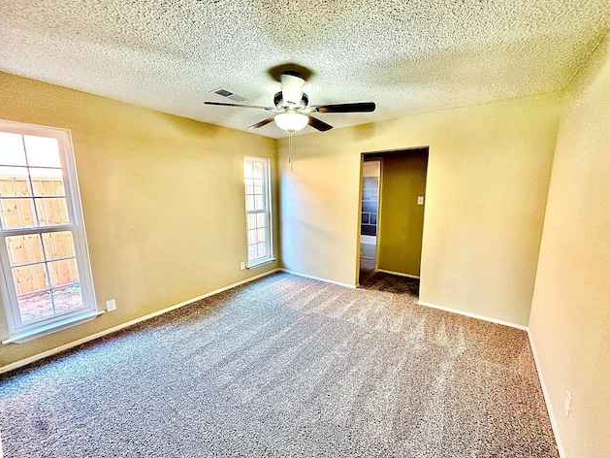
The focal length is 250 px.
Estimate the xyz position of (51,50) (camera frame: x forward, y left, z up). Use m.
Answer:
(1.65, 1.67, 1.18)

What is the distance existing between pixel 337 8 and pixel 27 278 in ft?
10.4

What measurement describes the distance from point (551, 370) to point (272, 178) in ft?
13.1

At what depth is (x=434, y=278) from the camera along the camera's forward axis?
10.4 feet

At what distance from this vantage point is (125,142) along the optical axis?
104 inches

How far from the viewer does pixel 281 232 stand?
4.60 meters

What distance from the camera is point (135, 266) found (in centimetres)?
280

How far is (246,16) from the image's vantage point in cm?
134

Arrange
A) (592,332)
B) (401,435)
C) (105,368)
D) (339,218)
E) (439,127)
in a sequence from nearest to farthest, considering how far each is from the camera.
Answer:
1. (592,332)
2. (401,435)
3. (105,368)
4. (439,127)
5. (339,218)

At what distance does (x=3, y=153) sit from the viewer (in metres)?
2.03

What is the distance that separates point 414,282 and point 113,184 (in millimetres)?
4323

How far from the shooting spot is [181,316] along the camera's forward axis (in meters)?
2.97

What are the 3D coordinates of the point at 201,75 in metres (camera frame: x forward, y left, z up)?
(2.02, 0.84, 1.24)

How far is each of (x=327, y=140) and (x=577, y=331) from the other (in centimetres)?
331

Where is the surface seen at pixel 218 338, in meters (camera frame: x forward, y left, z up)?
(2.53, 0.88, -1.12)

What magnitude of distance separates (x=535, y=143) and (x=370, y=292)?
2.53 m

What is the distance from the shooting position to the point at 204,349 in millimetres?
2344

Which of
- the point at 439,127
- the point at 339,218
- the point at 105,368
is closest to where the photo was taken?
the point at 105,368

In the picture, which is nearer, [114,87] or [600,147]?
[600,147]

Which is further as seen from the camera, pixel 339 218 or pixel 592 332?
pixel 339 218

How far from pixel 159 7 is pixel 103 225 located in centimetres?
213

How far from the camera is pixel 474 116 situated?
273 cm
